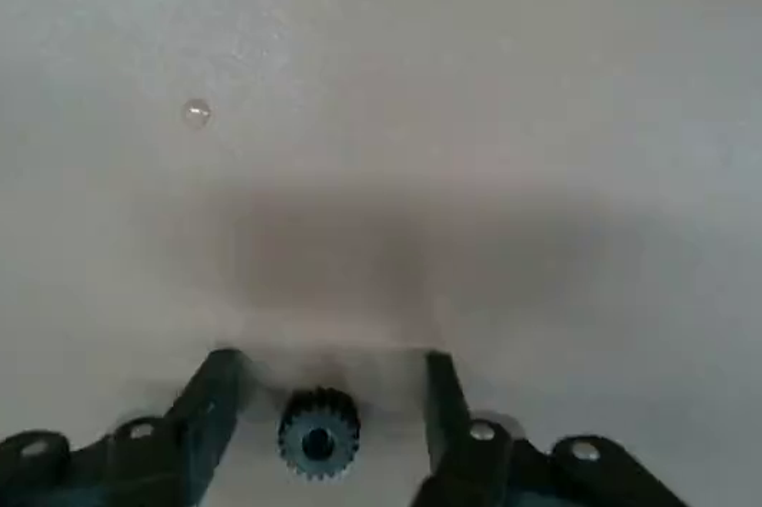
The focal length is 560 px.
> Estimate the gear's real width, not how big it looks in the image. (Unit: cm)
2.1 cm
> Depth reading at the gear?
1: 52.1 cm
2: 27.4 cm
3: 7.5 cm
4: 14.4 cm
4
